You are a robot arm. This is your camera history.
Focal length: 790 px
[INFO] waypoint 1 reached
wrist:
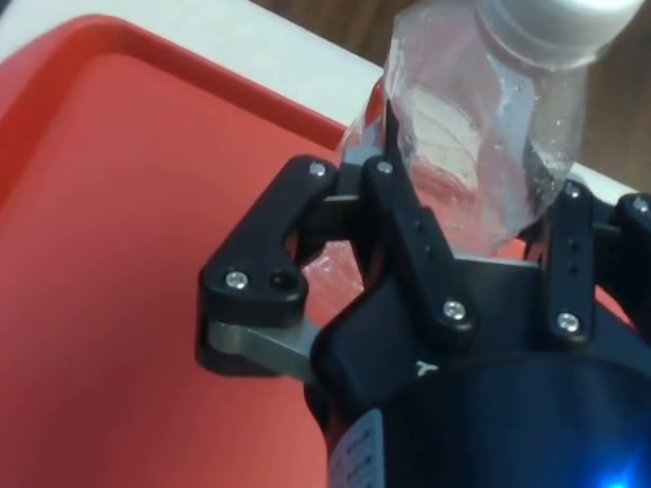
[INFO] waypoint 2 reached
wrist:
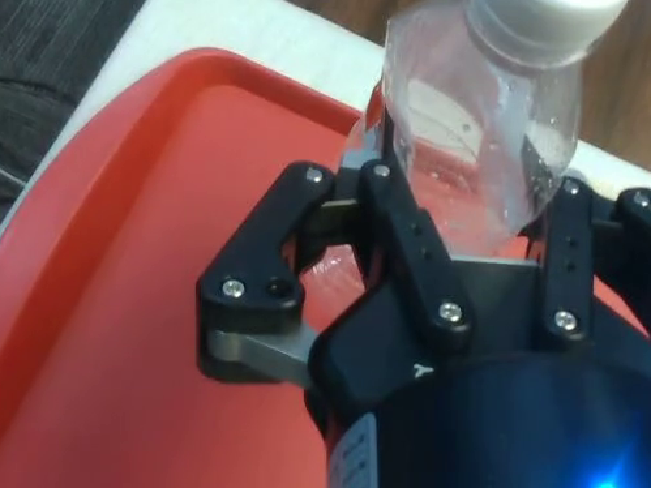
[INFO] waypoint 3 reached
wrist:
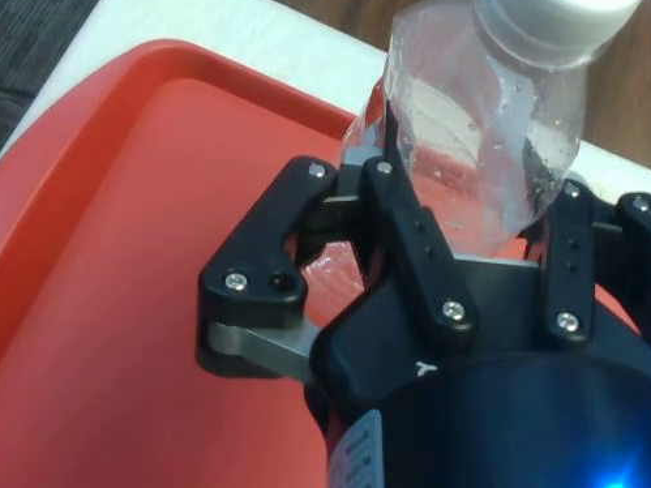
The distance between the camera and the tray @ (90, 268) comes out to 36.9 cm.
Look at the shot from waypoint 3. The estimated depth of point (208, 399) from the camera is 35.6 cm.
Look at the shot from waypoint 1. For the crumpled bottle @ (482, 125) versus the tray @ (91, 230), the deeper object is the tray.
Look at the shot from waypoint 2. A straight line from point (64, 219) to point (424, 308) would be 26.2 cm long.
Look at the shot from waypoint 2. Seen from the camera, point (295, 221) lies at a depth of 17.2 cm.
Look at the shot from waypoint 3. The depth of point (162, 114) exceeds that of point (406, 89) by 19.5 cm.
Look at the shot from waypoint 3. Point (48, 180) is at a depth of 35.5 cm.
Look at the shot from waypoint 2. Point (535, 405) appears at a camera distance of 11.7 cm.
